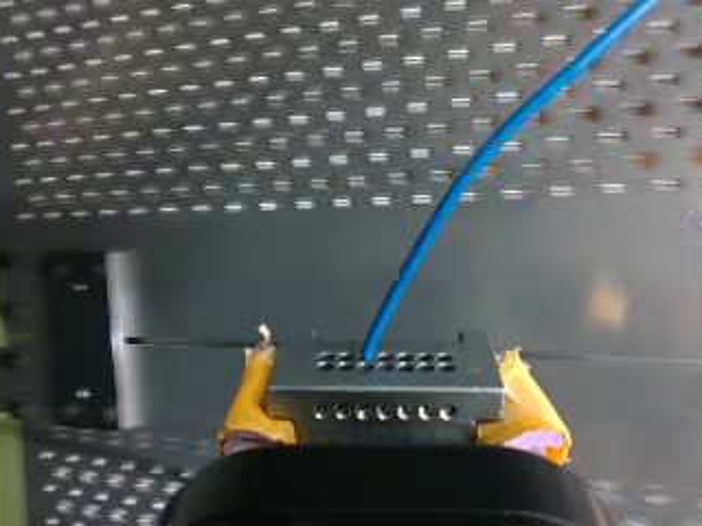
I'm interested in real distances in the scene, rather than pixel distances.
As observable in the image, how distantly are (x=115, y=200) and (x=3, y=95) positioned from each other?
0.098m

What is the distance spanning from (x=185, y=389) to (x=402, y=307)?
13.2 centimetres

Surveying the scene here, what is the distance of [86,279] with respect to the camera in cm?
37.0

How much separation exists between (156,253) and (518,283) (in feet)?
0.627

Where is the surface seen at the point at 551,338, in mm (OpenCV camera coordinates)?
(85, 32, 276)

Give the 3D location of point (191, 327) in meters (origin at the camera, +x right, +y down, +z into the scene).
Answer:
(-0.083, 0.034, 0.350)

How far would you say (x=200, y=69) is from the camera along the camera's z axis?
1.109 feet

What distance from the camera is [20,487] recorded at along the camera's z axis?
0.407 metres

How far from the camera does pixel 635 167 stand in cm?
26.0

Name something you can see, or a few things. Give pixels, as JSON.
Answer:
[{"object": "blue cable", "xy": [479, 165]}, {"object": "metal connector", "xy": [380, 380]}]

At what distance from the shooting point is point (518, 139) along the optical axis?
0.910ft

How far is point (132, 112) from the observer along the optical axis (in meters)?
0.356

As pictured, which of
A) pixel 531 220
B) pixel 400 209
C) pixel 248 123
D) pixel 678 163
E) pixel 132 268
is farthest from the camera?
pixel 132 268

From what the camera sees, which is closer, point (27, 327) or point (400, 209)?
point (400, 209)

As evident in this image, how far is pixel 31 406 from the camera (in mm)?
398

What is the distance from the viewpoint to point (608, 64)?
262 millimetres

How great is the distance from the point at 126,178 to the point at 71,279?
0.218 feet
